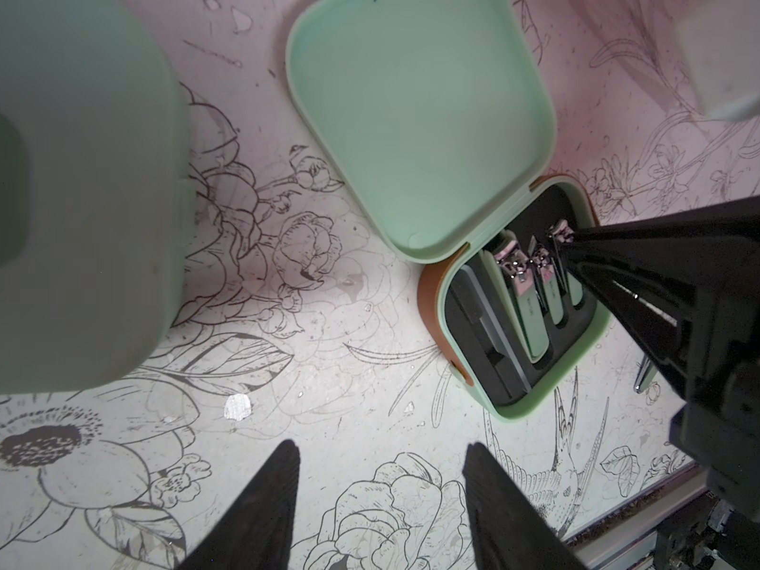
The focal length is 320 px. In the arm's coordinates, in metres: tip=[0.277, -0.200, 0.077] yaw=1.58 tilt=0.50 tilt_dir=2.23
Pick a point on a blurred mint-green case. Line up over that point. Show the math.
Blurred mint-green case: pixel (53, 197)
Where the gripper would land: (330, 368)
Error right in the picture ~ -0.080 m
Error up in the picture ~ 0.072 m
Picture right, in the arm's axes = (cos(yaw), sin(yaw)) = (cos(1.58), sin(1.58)) = (-0.009, 1.000)
Picture up, in the arm's axes = (-sin(yaw), cos(yaw)) = (-1.000, -0.009)
Move = error right * picture right + error up * picture up = -0.080 * (-0.009, 1.000) + 0.072 * (-1.000, -0.009) = (-0.071, -0.081) m
New position = tip + move = (0.277, -0.200) + (-0.071, -0.081) = (0.206, -0.281) m
Length of the move = sqrt((-0.071)**2 + (-0.081)**2) = 0.108 m
Lined up to begin with (within 0.02 m)? 0.108 >= 0.02, so no
